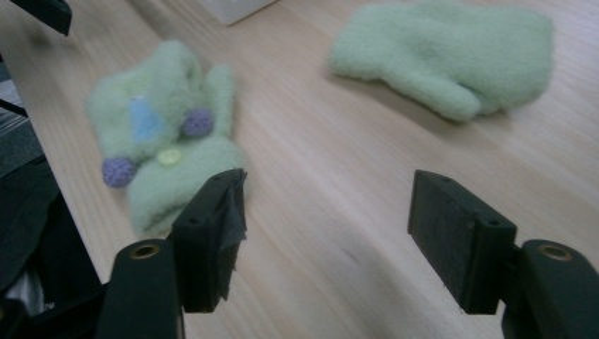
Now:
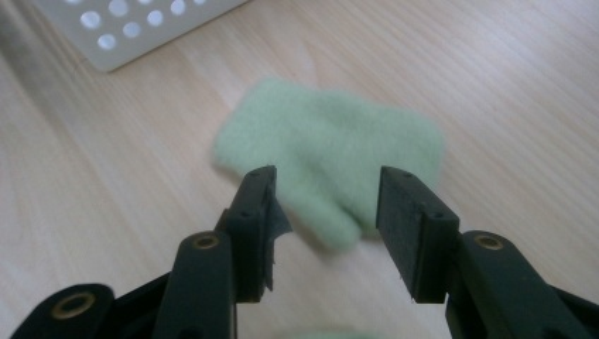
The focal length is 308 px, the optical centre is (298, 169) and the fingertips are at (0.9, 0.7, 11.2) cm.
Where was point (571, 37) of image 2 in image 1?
out of view
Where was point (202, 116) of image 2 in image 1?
[311, 46]
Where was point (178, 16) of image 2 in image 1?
out of view
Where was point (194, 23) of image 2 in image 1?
out of view
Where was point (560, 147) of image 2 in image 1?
out of view
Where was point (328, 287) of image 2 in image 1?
[453, 162]
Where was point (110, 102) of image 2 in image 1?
[233, 44]
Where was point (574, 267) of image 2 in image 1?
out of view
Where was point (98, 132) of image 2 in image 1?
[224, 64]
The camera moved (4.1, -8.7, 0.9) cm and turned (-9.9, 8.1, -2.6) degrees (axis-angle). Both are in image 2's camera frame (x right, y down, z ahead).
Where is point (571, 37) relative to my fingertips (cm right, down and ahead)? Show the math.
Same point in image 1: out of view, so can't triangulate
Depth by eye ≈ 21.2 cm
Right of the camera ≈ 18.9 cm
Down from the camera ≈ -9.2 cm
From the fingertips = (right, down, depth) - fingertips = (18.9, -9.2, 21.2) - (0.9, 0.7, 11.2) = (18.0, -9.9, 10.0) cm
Between the fingers? no
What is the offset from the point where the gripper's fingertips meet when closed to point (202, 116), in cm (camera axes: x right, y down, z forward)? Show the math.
Same point in image 1: (311, 46)
Lens distortion: small
Without the rotation = (311, 46) rotated by (9.9, -8.1, 2.6) degrees = (274, -22)
Shift in y = -22 - 116 = -138 px
Pixels from centre = -22 - 169 = -191 px
Depth = (focal length · move down - pixels from centre · move ahead) / shift = (308 · (-8.7) - (-191) · 0.9) / (-138) = (-2679.6 - (-171.9)) / (-138) = -2507.7 / (-138) = 18.2 cm
Right of the camera = (x - centre x) · depth / focal length = (202 - 298) · 18.2 / 308 = -5.7 cm
Down from the camera = (y - centre y) · depth / focal length = (116 - 169) · 18.2 / 308 = -3.1 cm
From the fingertips = (right, down, depth) - fingertips = (-5.7, -3.1, 18.2) - (0.9, 0.7, 11.2) = (-6.6, -3.8, 7.0) cm
Between the fingers? no
